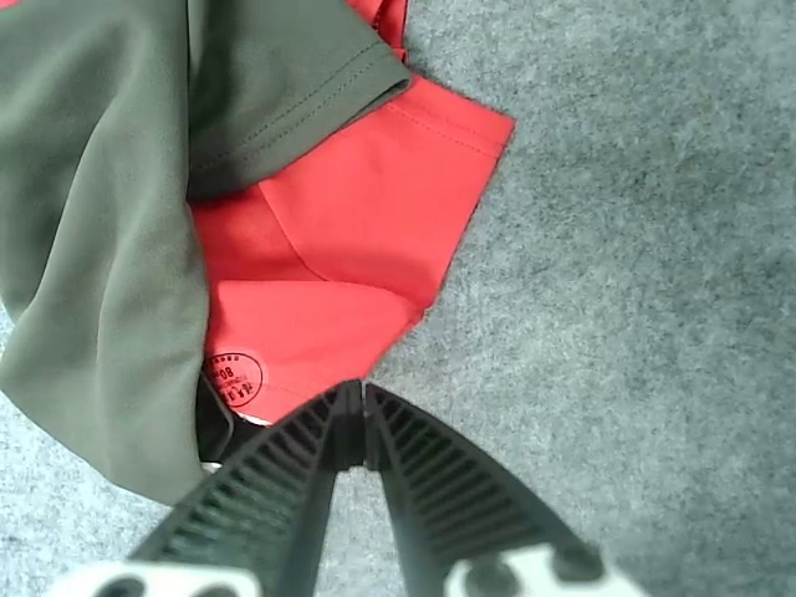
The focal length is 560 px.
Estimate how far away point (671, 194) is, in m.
0.233
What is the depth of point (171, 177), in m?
0.194
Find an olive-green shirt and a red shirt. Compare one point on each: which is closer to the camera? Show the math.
Olive-green shirt: pixel (101, 212), depth ≈ 20.5 cm
Red shirt: pixel (362, 238), depth ≈ 23.8 cm
Compare the depths: 20.5 < 23.8
Answer: olive-green shirt
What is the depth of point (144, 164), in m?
0.195
